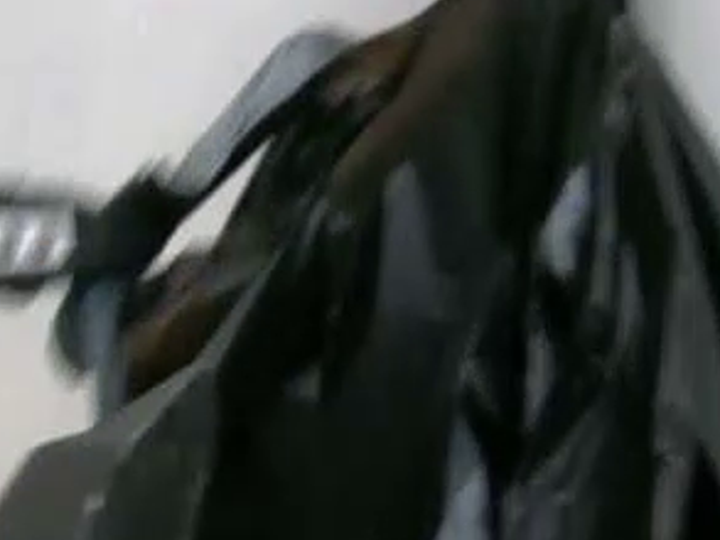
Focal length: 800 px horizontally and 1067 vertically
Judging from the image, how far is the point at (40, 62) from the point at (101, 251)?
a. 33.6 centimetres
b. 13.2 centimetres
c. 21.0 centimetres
a.
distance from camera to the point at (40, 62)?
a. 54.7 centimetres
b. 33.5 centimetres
a.
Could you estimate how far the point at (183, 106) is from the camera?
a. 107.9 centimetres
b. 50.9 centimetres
b.
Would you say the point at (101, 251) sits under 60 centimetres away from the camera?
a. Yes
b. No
a.
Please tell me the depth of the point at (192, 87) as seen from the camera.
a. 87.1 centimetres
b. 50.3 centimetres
b.
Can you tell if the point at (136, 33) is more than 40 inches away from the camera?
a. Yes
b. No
b.
